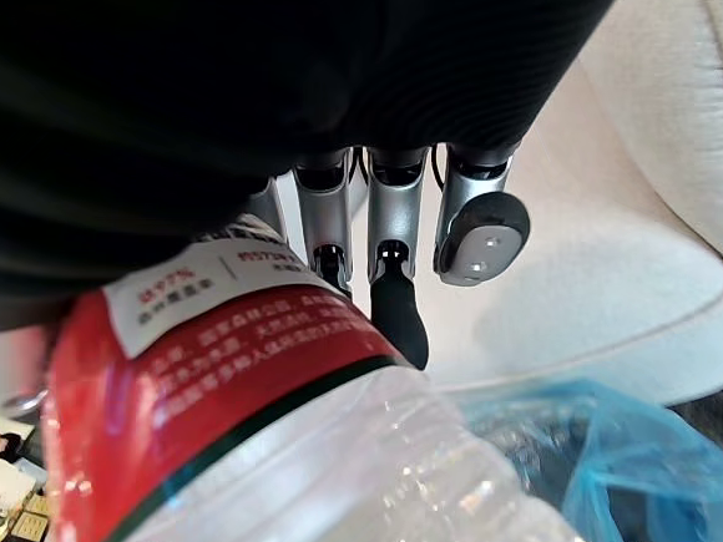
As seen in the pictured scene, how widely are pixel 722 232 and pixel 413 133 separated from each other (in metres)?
0.254

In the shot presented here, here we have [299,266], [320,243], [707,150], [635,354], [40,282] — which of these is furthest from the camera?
[635,354]

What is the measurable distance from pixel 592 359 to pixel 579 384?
0.031 metres

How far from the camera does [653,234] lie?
254 mm

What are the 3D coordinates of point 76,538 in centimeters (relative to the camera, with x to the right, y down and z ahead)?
(-4.3, 4.1, 5.6)

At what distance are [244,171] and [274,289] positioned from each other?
22 millimetres

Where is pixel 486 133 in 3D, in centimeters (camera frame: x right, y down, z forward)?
(2.6, -2.9, 7.8)

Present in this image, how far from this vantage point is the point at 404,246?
14.1 centimetres

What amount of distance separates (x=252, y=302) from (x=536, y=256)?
0.288 meters

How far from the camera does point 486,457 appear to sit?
0.212ft

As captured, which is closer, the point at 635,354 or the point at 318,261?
the point at 318,261

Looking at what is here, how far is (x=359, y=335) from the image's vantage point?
70 mm

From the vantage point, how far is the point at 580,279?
0.286 m

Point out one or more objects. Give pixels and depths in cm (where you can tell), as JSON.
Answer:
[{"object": "blue bag", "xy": [613, 474]}, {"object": "bottle", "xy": [288, 444], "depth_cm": 5.5}]

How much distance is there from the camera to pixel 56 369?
6.8cm

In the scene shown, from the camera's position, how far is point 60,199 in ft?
0.171

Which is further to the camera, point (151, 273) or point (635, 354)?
point (635, 354)

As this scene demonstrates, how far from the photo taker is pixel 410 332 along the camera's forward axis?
128 mm
